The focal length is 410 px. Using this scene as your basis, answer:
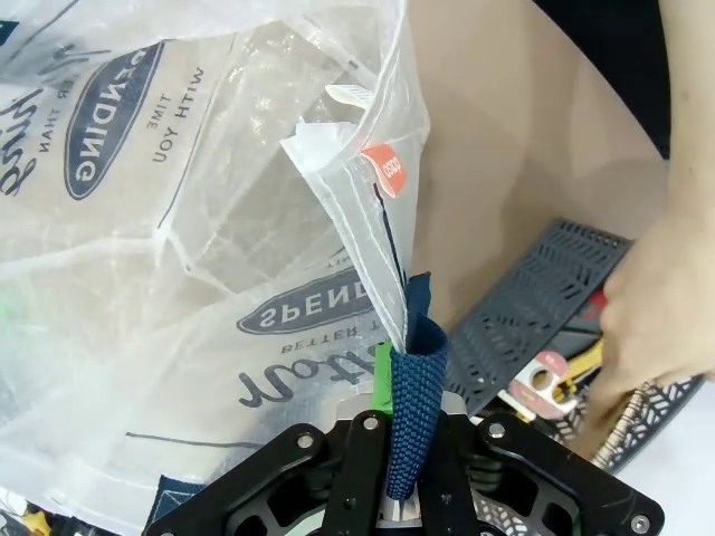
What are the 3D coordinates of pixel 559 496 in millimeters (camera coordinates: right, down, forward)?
(46, 47, 72)

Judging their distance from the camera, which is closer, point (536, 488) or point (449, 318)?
point (536, 488)

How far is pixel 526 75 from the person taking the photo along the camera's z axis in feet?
1.041

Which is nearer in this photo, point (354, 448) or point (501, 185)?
point (354, 448)

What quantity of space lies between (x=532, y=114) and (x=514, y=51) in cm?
6.1

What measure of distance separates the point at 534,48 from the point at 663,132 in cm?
16.6

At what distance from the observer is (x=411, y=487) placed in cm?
8.2

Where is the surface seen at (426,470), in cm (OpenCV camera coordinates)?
(1.7, 4.2, 8.3)

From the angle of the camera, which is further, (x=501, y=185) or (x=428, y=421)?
(x=501, y=185)

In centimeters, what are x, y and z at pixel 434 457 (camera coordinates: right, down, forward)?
(1.9, 4.1, 8.7)

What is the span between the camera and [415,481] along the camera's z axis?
3.25 inches

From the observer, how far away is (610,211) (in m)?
0.349

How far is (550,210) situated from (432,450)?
13.05 inches

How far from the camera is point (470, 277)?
376 mm

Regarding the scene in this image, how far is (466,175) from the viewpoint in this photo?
34.8 centimetres

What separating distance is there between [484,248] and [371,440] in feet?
1.006

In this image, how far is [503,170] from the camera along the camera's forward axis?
34.5 cm

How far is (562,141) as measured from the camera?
0.333 meters

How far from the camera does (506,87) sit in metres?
0.322

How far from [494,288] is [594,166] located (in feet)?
0.522

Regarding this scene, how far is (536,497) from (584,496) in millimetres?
15
